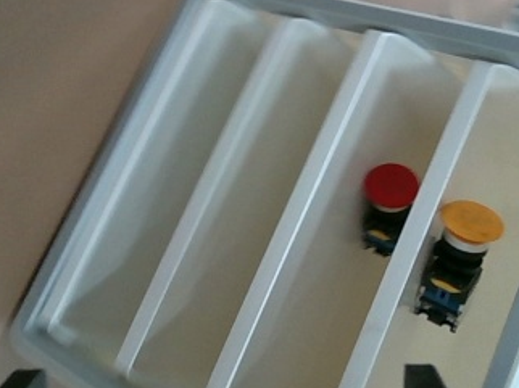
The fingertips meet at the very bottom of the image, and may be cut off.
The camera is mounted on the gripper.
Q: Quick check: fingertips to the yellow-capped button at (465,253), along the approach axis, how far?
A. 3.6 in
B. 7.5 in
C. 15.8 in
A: B
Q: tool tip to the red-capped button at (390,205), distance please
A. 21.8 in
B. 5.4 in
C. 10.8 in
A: C
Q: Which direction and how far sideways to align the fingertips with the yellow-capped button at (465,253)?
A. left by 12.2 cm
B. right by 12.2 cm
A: B
